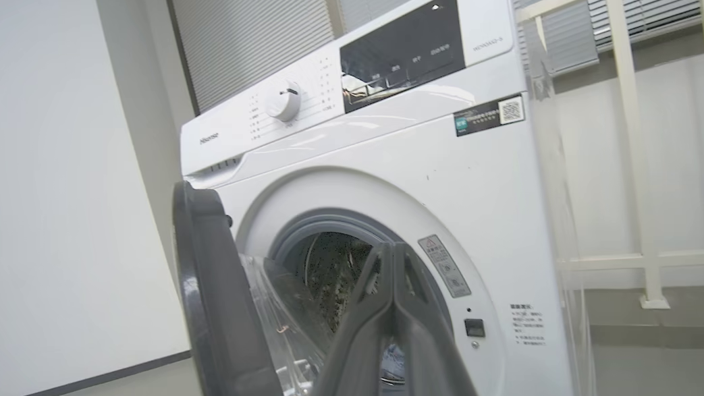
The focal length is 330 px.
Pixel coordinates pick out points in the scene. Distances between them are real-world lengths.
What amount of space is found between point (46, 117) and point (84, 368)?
0.98m

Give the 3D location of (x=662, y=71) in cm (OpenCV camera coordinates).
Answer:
(81.2, -33.2, 76.7)

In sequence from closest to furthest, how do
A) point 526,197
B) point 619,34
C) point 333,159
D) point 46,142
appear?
point 526,197, point 333,159, point 619,34, point 46,142

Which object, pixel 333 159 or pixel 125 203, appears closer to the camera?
pixel 333 159

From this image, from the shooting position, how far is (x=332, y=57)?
0.40m

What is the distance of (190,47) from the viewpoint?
1864 millimetres

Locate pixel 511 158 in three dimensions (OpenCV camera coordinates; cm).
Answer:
(14.1, -3.5, 27.9)

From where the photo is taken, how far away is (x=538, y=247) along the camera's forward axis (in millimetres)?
281

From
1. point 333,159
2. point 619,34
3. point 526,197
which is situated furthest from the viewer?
point 619,34

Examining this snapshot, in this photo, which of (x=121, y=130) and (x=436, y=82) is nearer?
(x=436, y=82)

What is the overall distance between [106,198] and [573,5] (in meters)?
1.71

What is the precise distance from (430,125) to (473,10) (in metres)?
0.11

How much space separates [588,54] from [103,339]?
1961mm

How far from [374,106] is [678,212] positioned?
0.94m

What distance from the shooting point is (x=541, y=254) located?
0.28 metres

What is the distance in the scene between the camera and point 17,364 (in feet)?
4.29

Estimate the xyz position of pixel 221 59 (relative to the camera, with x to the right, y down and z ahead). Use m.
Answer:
(-0.671, -0.713, 1.745)

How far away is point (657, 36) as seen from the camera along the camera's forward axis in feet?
2.51

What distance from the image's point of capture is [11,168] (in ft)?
4.33

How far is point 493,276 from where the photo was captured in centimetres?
31.1

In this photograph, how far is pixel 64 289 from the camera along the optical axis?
1323 mm

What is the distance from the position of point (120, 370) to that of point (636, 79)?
6.712ft

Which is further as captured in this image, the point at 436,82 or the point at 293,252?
the point at 293,252
